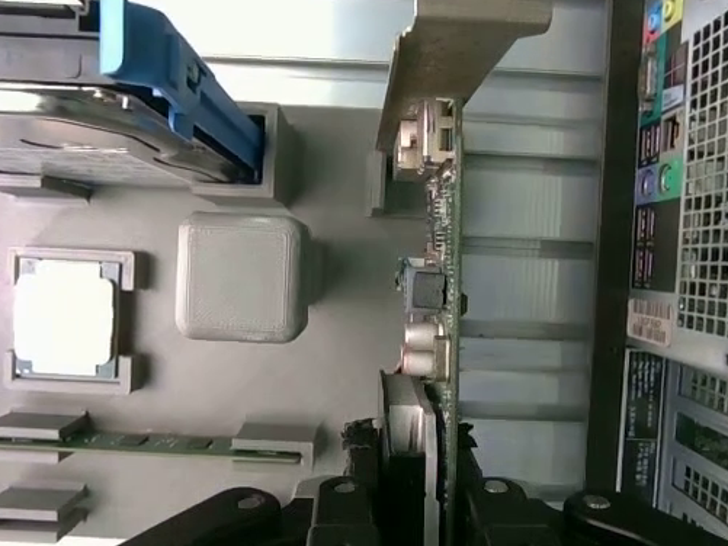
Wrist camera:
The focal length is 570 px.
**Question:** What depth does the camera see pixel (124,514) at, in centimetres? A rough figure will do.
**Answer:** 27 cm

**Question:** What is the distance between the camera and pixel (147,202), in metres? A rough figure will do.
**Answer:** 0.27 m

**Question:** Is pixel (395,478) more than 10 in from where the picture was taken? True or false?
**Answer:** False

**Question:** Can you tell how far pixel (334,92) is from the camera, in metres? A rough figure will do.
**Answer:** 0.27 m

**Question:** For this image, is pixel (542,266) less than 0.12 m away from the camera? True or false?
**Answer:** False

